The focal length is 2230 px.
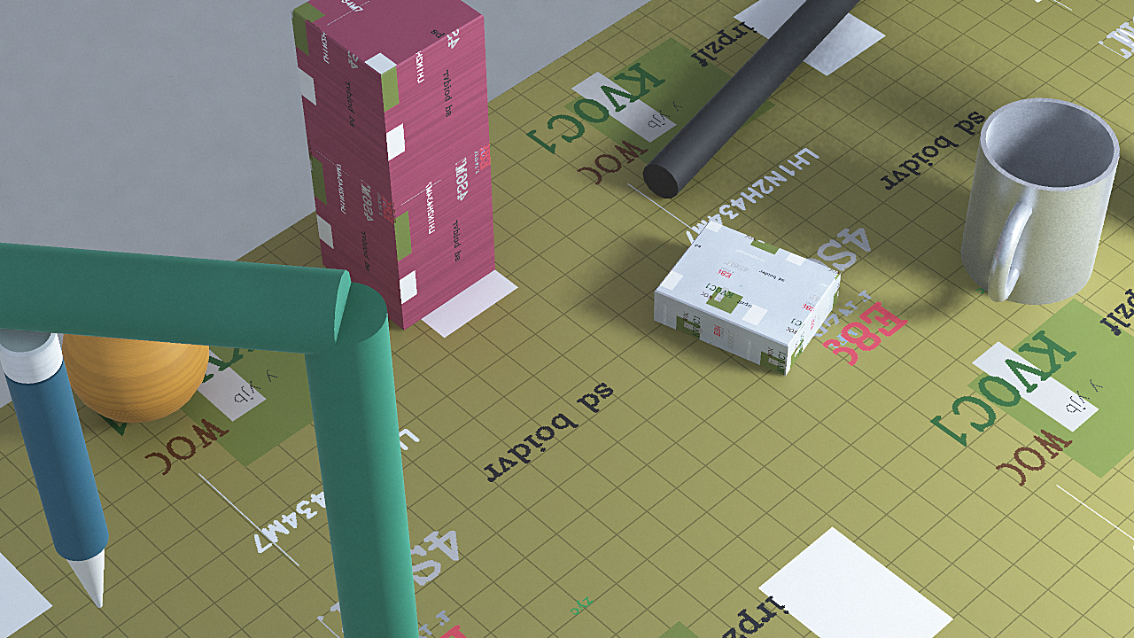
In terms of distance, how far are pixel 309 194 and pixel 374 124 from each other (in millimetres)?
1184

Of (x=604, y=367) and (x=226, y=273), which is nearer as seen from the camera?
(x=226, y=273)

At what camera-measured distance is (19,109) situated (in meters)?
2.411

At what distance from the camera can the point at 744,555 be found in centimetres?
114.1

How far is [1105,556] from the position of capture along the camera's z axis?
3.737 feet

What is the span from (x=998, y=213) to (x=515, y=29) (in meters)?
1.332

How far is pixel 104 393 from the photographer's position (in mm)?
1163

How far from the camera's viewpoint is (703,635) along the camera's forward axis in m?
1.108

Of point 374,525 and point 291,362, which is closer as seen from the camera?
point 374,525

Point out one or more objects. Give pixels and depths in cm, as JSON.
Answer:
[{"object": "marker", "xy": [57, 452], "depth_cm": 66.8}, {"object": "box", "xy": [747, 297], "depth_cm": 123.1}]

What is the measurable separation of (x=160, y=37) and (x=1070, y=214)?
4.908ft

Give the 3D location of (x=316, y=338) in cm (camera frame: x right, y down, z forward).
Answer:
(-7.0, 0.6, 62.0)

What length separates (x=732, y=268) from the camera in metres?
1.246

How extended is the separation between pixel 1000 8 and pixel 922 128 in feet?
0.428

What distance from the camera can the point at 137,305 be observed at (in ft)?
2.040

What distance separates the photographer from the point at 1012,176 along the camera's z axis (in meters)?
1.203

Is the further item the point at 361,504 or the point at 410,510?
the point at 410,510

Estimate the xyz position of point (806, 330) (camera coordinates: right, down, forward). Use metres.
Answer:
(0.132, 0.007, 1.227)
